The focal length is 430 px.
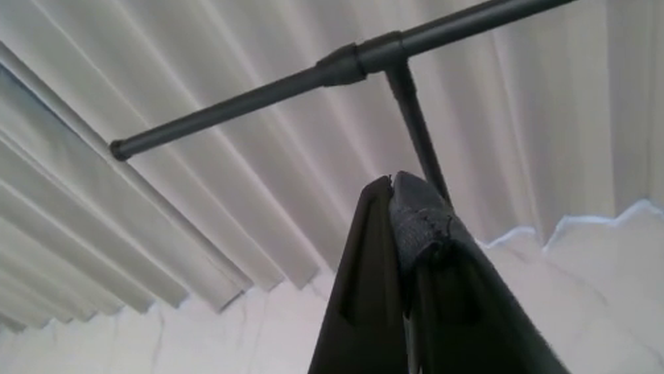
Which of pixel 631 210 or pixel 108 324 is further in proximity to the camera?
pixel 108 324

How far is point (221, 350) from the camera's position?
1.70 m

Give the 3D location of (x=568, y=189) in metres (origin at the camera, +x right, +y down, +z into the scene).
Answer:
(0.775, 0.008, 1.370)

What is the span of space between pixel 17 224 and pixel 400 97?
180.1 centimetres

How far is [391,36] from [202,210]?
1232mm

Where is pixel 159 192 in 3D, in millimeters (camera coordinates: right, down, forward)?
(-586, 19, 1497)

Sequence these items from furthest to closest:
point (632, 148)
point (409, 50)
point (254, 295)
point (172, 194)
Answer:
point (254, 295) → point (172, 194) → point (632, 148) → point (409, 50)

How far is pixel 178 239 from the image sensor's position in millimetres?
1675

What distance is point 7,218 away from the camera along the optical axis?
1679 mm

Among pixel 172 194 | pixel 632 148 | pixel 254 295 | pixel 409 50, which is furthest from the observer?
pixel 254 295

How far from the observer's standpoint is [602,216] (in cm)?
139.5

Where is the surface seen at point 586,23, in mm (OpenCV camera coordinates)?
(597, -385, 985)

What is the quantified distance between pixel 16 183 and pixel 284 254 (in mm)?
965

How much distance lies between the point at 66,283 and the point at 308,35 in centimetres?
169.0

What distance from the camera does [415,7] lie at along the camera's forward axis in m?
1.01

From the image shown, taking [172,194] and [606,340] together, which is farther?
[172,194]

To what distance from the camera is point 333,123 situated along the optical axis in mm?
1265

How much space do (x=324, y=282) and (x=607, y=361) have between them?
0.99 m

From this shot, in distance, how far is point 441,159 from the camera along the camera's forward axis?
4.291ft

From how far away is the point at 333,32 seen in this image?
1072mm

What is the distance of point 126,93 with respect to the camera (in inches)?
48.18

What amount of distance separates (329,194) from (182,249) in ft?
2.13
